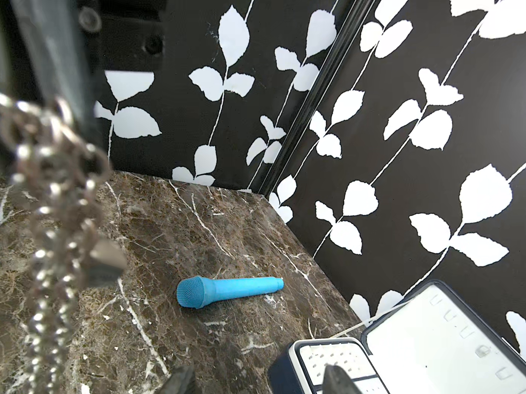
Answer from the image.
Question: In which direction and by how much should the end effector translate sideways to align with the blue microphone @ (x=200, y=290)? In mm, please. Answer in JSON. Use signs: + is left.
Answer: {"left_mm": 90}

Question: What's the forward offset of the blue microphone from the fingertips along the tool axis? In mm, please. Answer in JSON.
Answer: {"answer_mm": 253}

